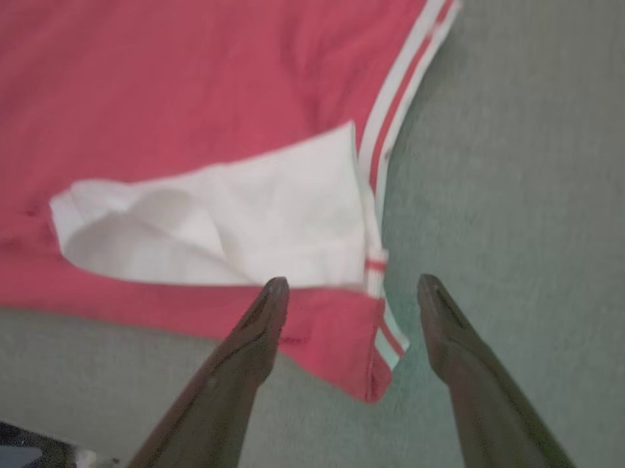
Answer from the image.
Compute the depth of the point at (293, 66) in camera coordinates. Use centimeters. 17.0cm
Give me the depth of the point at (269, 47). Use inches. 6.8in
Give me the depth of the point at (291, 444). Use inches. 6.4in
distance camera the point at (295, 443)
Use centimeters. 16.2cm
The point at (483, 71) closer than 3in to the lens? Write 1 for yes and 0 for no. 0
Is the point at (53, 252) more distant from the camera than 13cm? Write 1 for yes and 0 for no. 1
